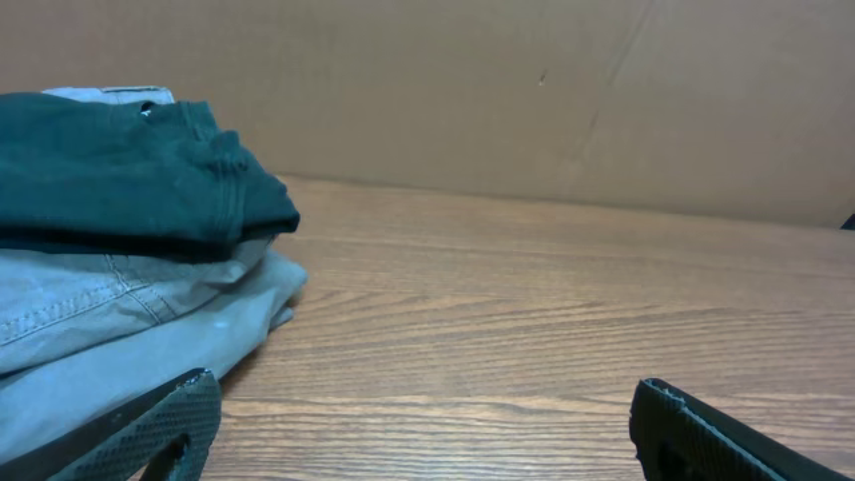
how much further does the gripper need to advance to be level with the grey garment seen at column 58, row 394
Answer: about 7 cm
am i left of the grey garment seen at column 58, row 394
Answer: no
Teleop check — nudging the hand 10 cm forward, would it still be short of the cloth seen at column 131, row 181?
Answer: yes
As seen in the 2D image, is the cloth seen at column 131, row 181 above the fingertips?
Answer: yes
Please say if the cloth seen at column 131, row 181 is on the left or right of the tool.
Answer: left
